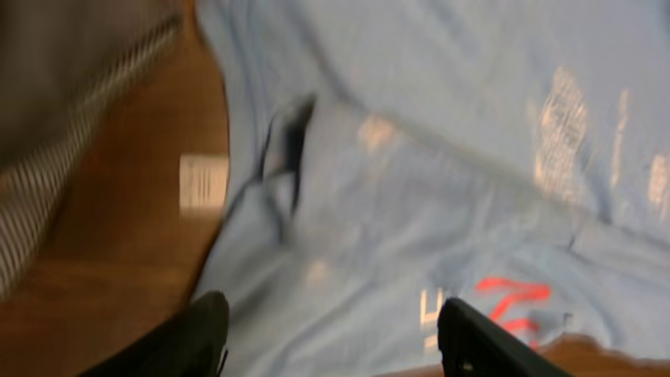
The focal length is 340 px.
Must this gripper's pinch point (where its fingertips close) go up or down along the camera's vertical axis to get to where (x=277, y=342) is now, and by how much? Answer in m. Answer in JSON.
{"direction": "down", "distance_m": 0.055}

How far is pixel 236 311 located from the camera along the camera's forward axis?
186mm

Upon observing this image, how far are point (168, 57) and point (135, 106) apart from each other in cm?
2.9

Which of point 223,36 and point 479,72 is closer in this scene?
point 223,36

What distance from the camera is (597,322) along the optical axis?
0.931 feet

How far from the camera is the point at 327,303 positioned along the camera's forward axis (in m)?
0.20

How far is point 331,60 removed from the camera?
194 mm

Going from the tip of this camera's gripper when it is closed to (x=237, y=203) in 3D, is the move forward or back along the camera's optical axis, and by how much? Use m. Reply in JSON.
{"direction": "forward", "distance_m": 0.087}

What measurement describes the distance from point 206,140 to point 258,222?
0.05 metres

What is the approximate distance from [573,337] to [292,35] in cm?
31.3

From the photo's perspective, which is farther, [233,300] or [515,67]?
[515,67]

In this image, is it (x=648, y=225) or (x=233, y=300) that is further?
(x=648, y=225)

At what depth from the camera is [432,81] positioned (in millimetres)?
216

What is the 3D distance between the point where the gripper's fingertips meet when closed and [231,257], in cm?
10.4

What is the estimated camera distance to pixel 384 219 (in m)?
0.21

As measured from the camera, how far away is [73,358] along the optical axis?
0.16 meters

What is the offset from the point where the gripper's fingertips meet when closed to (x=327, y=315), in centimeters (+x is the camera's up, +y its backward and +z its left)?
(-4.2, -10.8, 0.4)

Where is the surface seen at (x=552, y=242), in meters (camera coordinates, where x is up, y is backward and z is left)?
(-0.041, -0.261, -0.167)

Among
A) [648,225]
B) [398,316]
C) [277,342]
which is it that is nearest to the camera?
[277,342]

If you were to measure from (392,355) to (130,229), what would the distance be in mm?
172

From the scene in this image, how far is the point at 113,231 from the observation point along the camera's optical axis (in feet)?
0.54

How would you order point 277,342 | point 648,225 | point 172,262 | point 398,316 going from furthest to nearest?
1. point 648,225
2. point 398,316
3. point 277,342
4. point 172,262

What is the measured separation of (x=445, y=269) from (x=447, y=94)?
116 millimetres

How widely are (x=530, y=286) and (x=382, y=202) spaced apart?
143 mm

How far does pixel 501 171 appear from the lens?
0.24m

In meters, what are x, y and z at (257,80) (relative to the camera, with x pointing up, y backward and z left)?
(0.058, -0.181, 0.042)

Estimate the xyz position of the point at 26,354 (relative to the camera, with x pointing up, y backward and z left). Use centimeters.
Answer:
(-7.6, -15.6, 14.3)
